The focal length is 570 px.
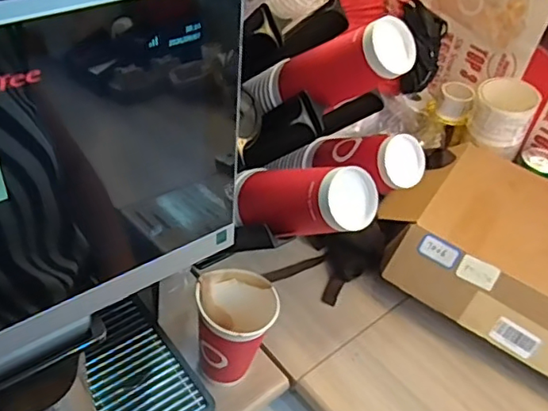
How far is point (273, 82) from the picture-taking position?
71.9 cm

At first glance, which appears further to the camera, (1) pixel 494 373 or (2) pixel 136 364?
(1) pixel 494 373

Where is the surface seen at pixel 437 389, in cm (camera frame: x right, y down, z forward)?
(19.5, 22.6, 71.2)

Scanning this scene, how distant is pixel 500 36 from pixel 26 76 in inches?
33.28

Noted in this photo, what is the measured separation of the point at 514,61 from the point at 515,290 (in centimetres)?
38.7

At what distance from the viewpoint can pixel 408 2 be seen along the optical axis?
0.87 m

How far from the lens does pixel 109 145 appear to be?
154.6 centimetres

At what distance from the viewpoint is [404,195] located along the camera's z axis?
0.79 metres

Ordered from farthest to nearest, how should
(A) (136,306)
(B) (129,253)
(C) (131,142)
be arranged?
(C) (131,142) → (B) (129,253) → (A) (136,306)

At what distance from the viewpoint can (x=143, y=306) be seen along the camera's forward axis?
637 millimetres

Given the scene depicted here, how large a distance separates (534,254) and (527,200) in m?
0.12

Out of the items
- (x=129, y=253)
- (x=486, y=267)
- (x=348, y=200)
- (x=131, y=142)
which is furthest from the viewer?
(x=131, y=142)

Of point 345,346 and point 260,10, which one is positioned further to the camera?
point 345,346

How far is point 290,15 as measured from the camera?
66.4 cm

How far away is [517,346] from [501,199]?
0.22 meters

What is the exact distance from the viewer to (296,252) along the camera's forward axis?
823 millimetres

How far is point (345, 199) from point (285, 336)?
0.25 meters

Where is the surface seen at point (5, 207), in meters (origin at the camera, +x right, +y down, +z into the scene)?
(-0.264, 0.003, 0.531)

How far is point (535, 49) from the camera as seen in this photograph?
0.88 meters

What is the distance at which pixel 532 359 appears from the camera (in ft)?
2.35

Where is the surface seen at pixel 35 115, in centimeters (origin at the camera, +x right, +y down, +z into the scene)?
(-28.3, -10.6, 64.5)

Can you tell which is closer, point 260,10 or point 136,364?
point 136,364

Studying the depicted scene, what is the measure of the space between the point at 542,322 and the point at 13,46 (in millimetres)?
712
